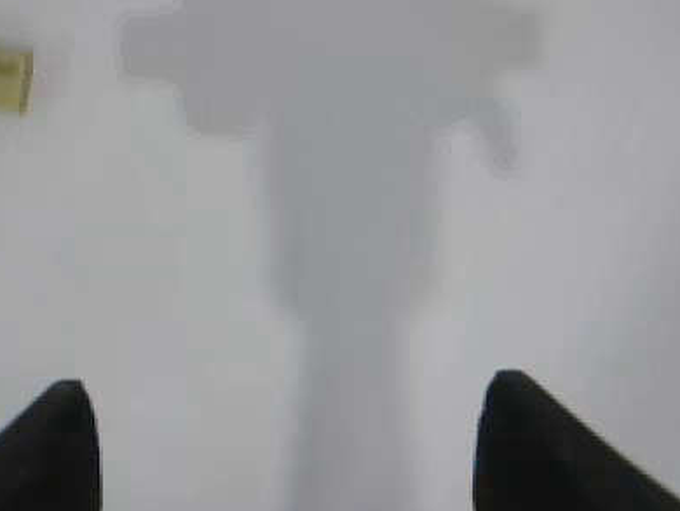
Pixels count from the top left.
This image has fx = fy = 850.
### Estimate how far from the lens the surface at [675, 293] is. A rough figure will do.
about 34 cm

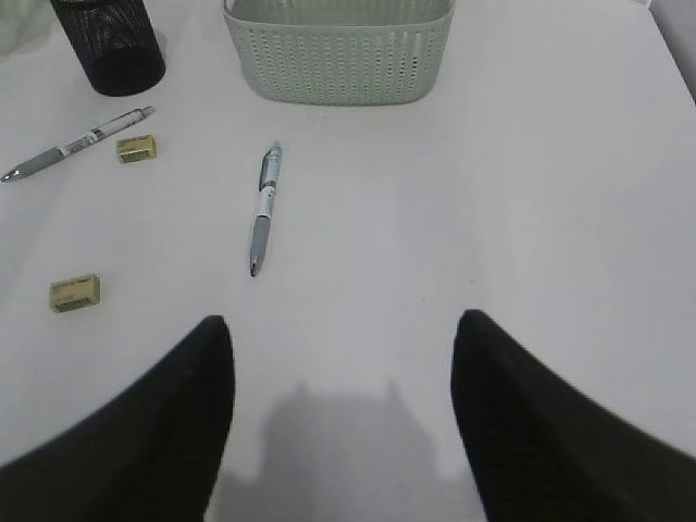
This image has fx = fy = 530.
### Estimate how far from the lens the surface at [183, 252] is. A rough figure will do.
about 41 cm

